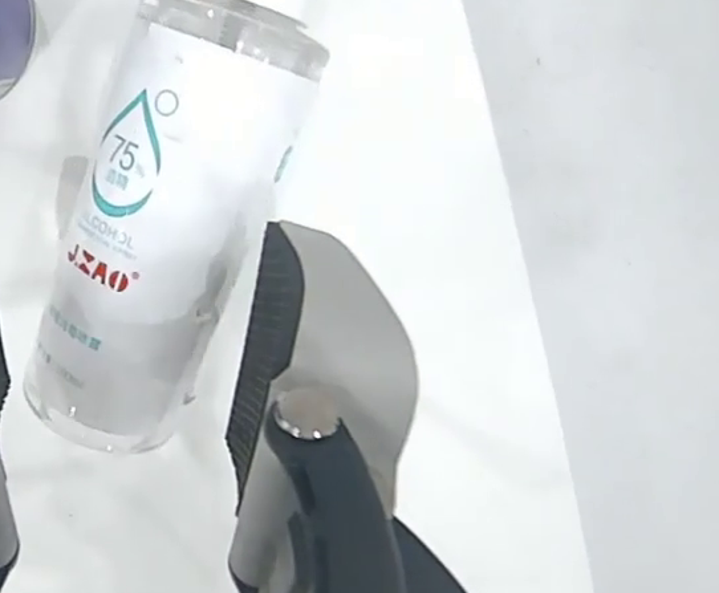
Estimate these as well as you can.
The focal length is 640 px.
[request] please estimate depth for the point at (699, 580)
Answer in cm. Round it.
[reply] 104 centimeters
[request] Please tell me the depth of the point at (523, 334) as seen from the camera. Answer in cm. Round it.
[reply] 19 centimeters
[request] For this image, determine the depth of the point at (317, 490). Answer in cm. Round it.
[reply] 8 centimeters
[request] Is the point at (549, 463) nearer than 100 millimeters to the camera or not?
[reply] no
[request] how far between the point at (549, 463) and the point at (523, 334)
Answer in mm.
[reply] 42 millimeters
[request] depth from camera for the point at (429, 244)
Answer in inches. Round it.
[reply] 7 inches
